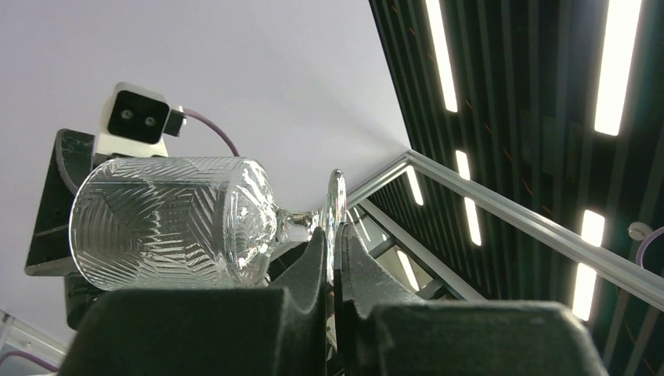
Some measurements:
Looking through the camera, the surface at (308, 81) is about 0.716 metres away.
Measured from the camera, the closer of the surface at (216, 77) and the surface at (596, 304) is the surface at (216, 77).
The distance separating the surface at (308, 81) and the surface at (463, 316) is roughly 0.727 metres.
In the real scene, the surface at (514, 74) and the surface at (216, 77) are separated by 1.756 metres, point to point.
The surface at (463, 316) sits 0.032 metres from the camera.
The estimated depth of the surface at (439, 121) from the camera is 2.717 metres.
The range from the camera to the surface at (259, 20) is 0.625 metres.
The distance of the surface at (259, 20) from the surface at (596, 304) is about 2.858 metres.
